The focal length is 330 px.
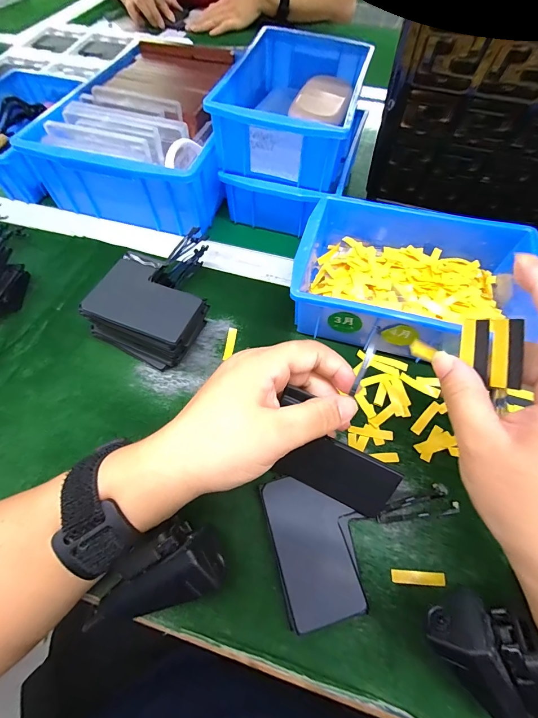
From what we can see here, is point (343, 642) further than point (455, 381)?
Yes

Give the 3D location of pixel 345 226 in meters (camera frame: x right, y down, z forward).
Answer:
(0.081, -0.138, 0.340)

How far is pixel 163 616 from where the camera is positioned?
20.7cm

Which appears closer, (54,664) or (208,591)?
(208,591)

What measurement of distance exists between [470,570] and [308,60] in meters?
0.538

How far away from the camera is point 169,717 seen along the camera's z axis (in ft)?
0.841

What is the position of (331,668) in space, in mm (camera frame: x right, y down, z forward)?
(37, 184, 194)

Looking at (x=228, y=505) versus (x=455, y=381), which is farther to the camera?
(x=228, y=505)

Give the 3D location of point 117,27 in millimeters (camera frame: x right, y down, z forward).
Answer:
(-320, -701, 688)

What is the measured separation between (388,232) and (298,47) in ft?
0.844

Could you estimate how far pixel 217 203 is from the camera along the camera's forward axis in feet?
1.287

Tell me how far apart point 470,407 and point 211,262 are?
0.284 m

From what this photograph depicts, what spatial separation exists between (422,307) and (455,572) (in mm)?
202

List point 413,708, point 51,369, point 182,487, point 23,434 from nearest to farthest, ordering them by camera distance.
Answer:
point 182,487 → point 413,708 → point 23,434 → point 51,369

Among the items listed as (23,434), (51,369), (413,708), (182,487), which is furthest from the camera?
(51,369)

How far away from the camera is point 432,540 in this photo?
0.749ft

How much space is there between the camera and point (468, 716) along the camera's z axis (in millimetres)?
186

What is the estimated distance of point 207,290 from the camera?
0.339 m

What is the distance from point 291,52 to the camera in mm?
388

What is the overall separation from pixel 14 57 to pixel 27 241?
0.524 metres

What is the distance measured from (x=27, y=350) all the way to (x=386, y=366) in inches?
13.01

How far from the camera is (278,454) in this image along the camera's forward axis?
0.518 feet

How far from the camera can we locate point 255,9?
2.233 ft
